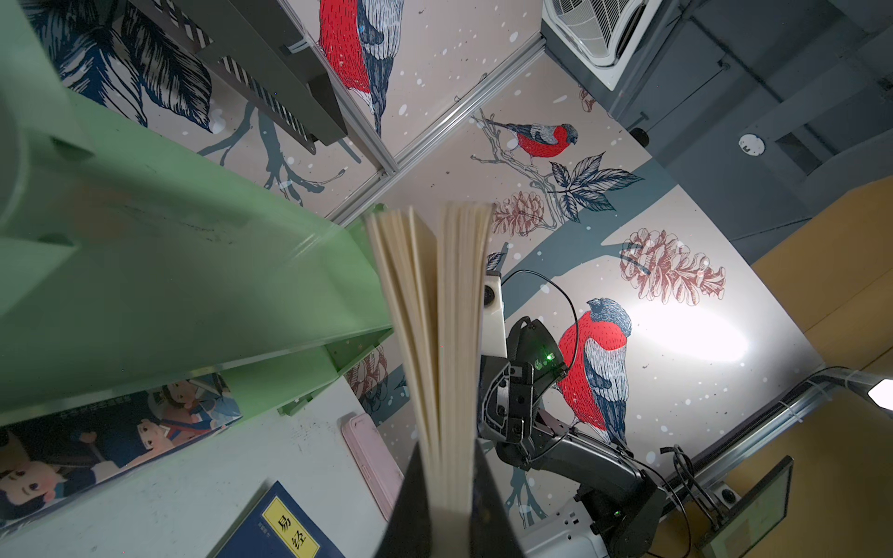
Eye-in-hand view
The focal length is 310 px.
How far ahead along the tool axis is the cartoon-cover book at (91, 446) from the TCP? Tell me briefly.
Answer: Estimated 7.5 centimetres.
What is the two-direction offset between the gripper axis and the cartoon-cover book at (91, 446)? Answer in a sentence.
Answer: You'd move 22.6 centimetres to the left and 9.7 centimetres down.
